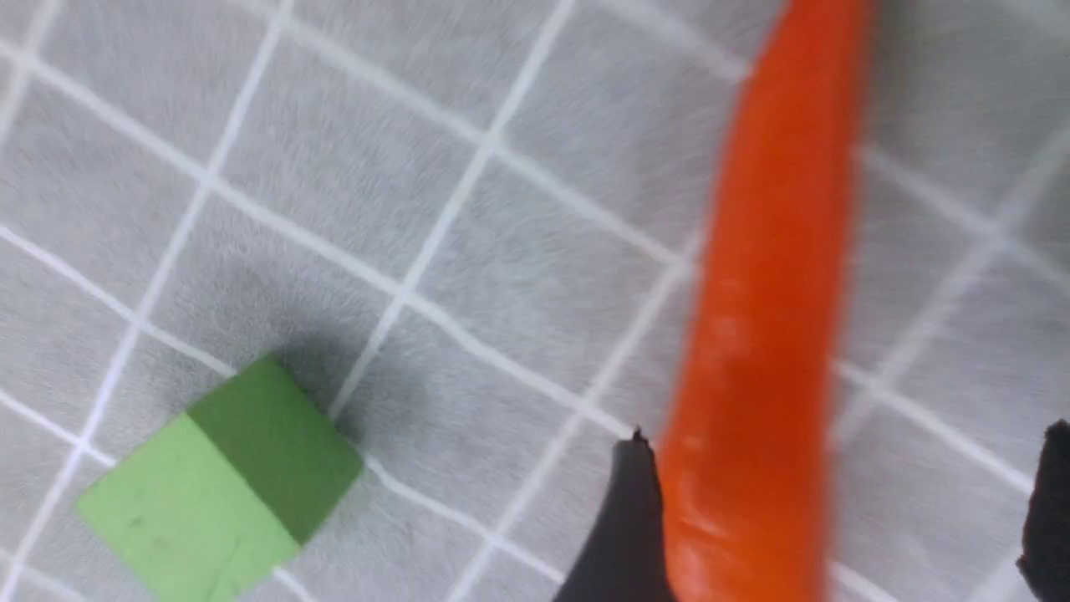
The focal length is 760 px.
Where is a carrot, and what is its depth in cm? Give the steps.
Position in the image: (766, 334)
Opposite edges: (697, 295), (841, 305)
Size in pixels = √((841 − 697)² + (305 − 295)²) = 144 px
Actual size ≈ 2.9 cm
Distance = focal length × actual size ÷ size in pixels = 760 × 2.9 ÷ 144 = 15.3 cm
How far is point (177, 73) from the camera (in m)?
0.184
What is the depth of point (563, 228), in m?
0.174
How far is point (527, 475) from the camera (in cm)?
18.6
